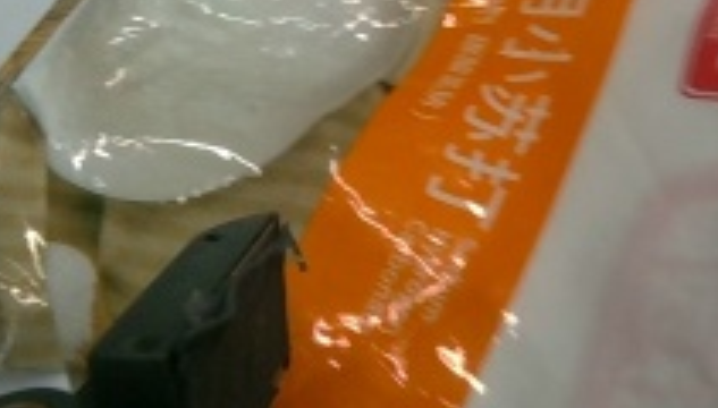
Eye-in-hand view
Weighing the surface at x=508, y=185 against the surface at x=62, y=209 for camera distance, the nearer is the surface at x=508, y=185.
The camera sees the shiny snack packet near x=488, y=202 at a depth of 11.8 centimetres.
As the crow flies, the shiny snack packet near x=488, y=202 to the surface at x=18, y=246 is 9.7 centimetres.
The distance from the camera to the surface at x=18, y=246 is 15.8 centimetres.
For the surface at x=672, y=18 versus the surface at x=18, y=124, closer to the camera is the surface at x=672, y=18.
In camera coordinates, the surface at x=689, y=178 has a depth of 10.1 centimetres.
